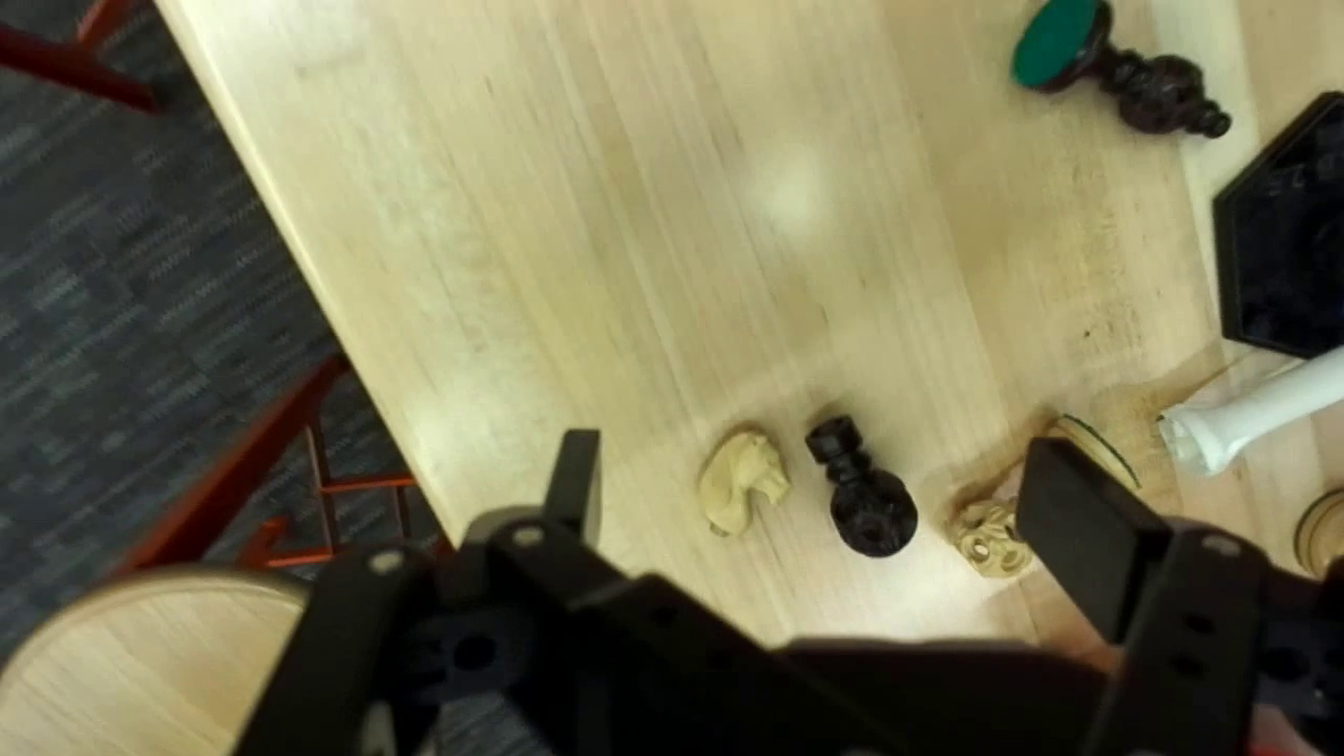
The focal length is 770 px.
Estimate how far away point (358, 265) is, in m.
0.227
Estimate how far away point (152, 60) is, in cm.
105.7
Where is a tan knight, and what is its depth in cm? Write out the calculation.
Location: (742, 480)
Endpoints: (701, 512), (776, 449)
Size in the image = √((776 - 701)² + (512 - 449)²) = 98 px
Real size ≈ 3.3 cm
Depth = focal length · real size / size in the image = 770 · 3.3 / 98 = 25.9 cm
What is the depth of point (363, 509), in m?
1.211
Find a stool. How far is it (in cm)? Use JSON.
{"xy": [158, 673], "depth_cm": 59.7}
